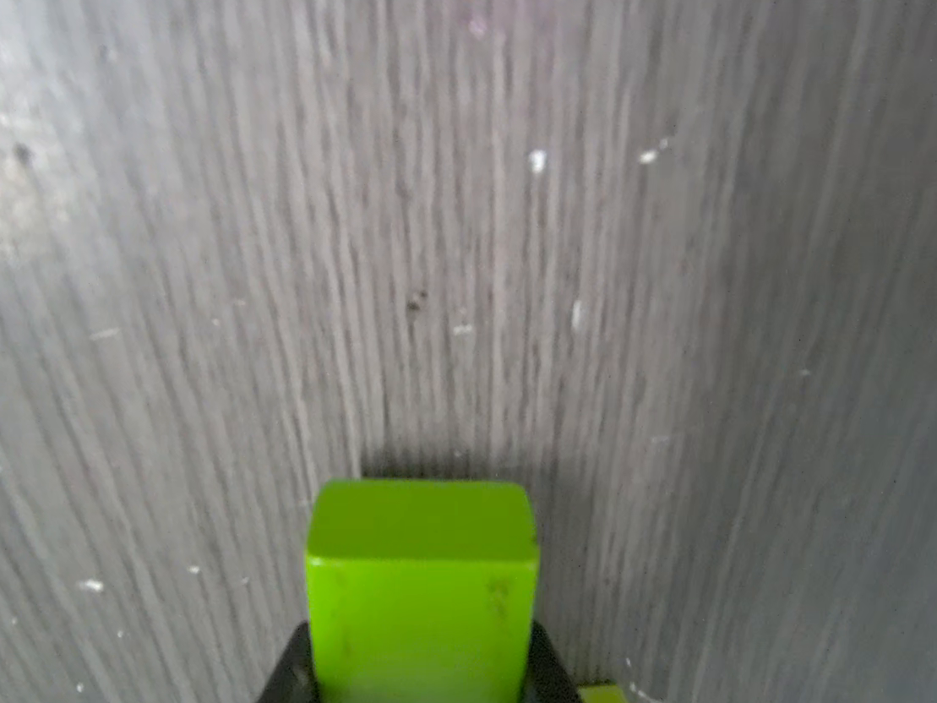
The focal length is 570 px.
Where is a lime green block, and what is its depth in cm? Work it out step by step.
Location: (423, 554)
Edges: (313, 653), (526, 653)
Size in pixels = 526 − 313 = 213 px
Physical size ≈ 2.8 cm
Distance = focal length × physical size ÷ size in pixels = 570 × 2.8 ÷ 213 = 7.5 cm
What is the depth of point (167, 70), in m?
0.064
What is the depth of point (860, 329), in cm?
8.2
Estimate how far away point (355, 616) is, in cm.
7.3
